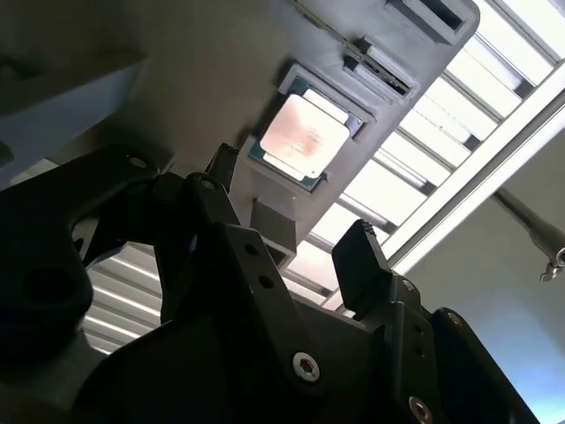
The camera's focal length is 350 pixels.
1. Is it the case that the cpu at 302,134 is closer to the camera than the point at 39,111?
no
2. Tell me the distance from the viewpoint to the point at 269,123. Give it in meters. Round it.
about 0.20 m
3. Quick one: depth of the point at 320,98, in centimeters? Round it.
about 19 cm
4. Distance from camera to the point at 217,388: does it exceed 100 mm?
no
